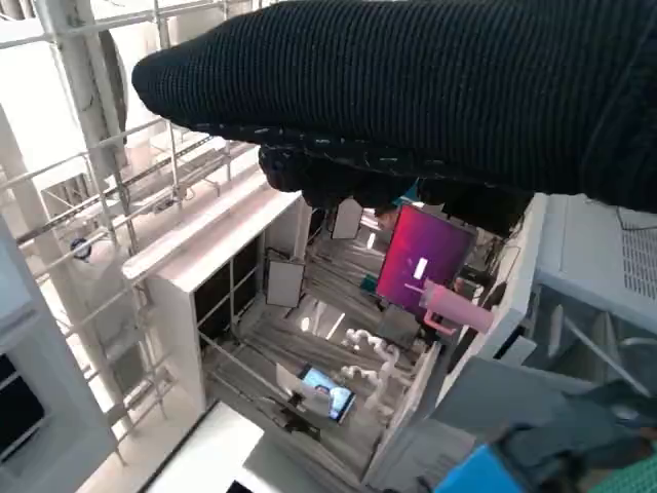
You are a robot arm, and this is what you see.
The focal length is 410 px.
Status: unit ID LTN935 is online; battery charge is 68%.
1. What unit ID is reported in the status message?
Unit ID LTN935
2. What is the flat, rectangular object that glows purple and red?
It is a display screen.
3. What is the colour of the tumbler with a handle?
The tumbler is pink.
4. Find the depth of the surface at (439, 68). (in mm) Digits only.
59
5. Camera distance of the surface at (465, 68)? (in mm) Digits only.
58
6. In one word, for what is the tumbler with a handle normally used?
Drinking
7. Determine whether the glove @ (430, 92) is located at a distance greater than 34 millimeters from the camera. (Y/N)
Y
